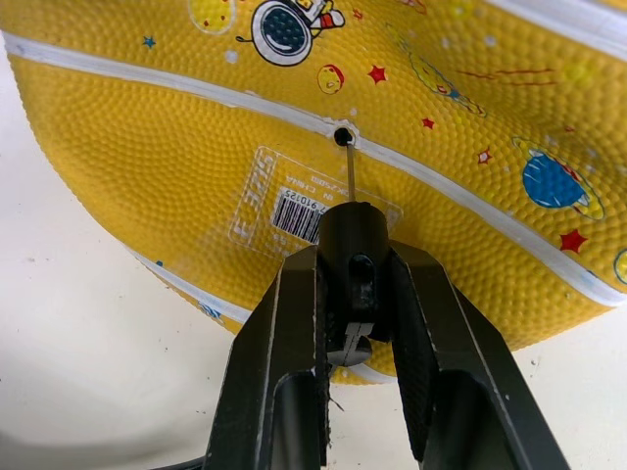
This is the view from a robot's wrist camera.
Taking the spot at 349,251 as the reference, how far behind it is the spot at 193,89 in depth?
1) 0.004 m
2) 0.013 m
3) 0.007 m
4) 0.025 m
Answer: 4
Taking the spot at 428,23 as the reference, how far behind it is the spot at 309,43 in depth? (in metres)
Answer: 0.029 m
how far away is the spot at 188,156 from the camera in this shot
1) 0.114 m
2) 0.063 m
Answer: 1
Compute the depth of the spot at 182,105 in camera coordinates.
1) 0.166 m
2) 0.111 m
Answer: 2
